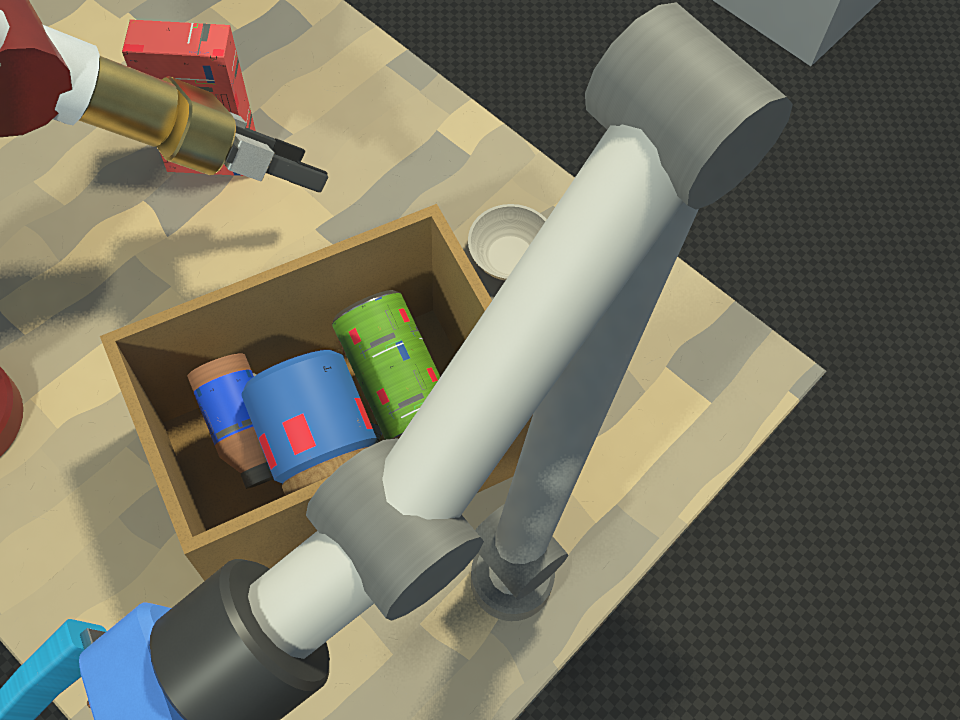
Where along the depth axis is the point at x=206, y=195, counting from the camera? Its depth is about 114.2 cm.
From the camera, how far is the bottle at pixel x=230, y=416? Depth: 89.5 cm.
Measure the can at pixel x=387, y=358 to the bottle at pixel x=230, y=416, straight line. Approximately 13.7 cm.
